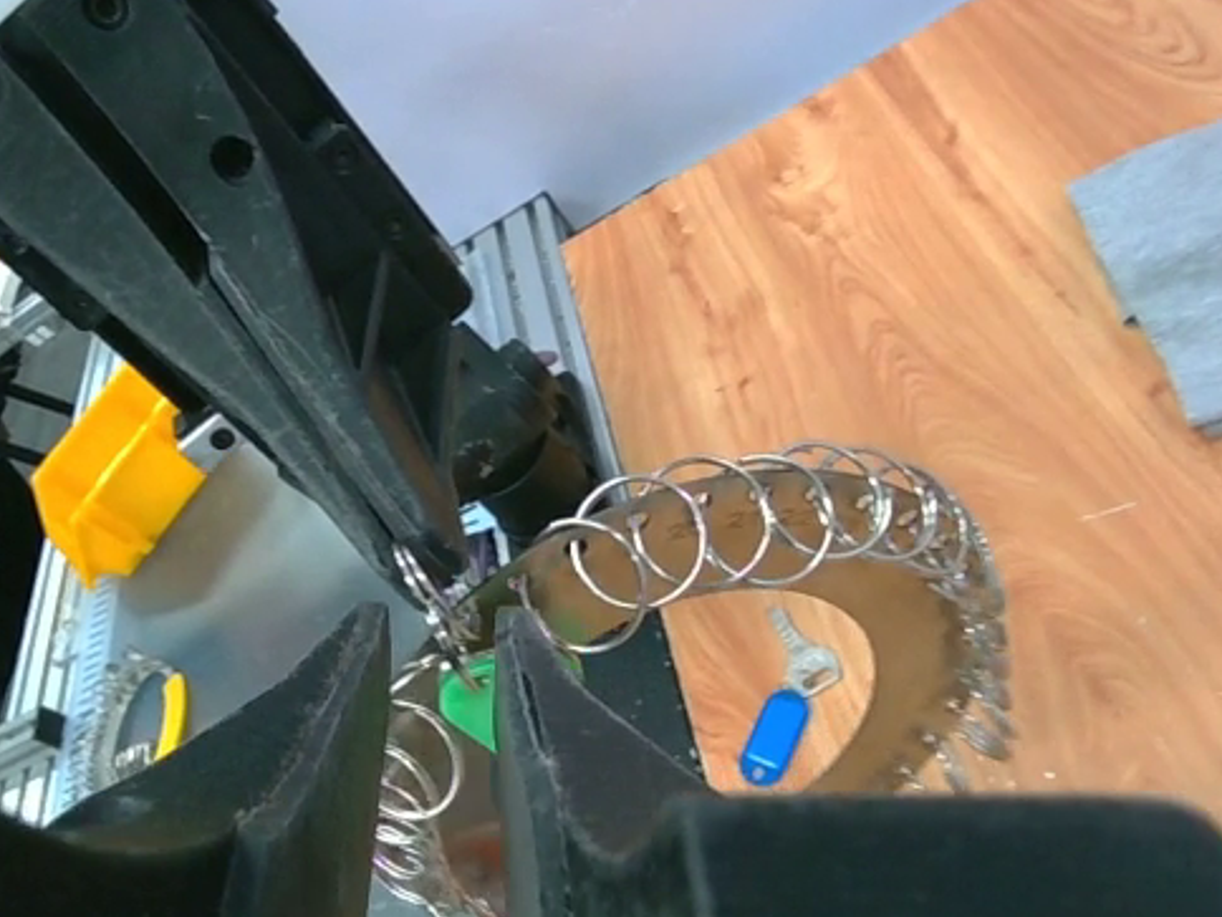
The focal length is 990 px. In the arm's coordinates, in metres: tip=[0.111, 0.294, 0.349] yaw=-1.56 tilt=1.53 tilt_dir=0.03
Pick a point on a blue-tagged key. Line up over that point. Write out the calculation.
Blue-tagged key: pixel (783, 716)
Going straight down, the gripper lands at: (478, 660)
Error right in the image: about -0.027 m (measured in the arm's xy plane; from this camera angle, the point appears right of the landing spot)
Error up in the image: about 0.126 m (measured in the arm's xy plane; from this camera angle, the point appears below the landing spot)
Image right, in the arm's axes = (cos(yaw), sin(yaw)) = (cos(-1.56), sin(-1.56)) = (0.011, -1.000)
Image up, in the arm's axes = (-sin(yaw), cos(yaw)) = (1.000, 0.011)
Move = error right * image right + error up * image up = -0.027 * (0.011, -1.000) + 0.126 * (1.000, 0.011) = (0.126, 0.028) m
New position = tip + move = (0.111, 0.294) + (0.126, 0.028) = (0.237, 0.322) m
Length of the move = sqrt(0.126^2 + 0.028^2) = 0.129 m
Lined up before the move (within 0.02 m)? 0.129 >= 0.02, so no
